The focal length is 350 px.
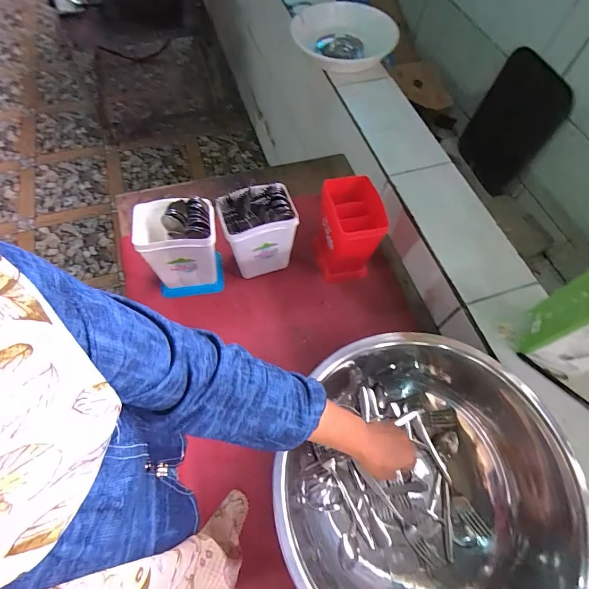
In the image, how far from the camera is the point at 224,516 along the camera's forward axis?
0.502 metres

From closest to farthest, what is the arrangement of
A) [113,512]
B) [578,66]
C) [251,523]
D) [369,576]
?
1. [113,512]
2. [369,576]
3. [251,523]
4. [578,66]

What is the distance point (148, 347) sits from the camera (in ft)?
0.870

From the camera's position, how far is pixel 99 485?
227mm

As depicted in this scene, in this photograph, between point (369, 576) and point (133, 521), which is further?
point (369, 576)

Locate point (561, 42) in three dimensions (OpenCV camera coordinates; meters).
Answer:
(1.042, -0.982, 1.371)

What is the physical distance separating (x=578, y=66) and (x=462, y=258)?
133.5cm

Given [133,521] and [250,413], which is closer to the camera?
[133,521]

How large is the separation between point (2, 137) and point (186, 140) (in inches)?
33.87

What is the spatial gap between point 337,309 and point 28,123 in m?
1.917

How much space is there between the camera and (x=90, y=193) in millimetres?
1567

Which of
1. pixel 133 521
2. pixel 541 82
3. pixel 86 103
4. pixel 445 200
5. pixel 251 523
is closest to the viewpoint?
pixel 133 521

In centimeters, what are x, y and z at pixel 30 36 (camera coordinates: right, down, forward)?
(-144.0, -140.8, 191.8)

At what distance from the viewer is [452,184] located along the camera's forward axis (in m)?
0.713

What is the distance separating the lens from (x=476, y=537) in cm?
49.5

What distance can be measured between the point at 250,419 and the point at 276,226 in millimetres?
329

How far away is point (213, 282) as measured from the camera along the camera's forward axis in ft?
2.213

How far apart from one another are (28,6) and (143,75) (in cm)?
74.1

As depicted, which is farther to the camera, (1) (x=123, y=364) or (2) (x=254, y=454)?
(2) (x=254, y=454)

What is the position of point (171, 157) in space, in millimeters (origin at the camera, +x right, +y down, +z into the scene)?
(-595, -661, 1698)

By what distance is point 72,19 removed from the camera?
1293 mm

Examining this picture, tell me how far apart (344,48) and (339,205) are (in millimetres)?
514

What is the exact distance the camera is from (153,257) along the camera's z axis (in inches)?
22.23
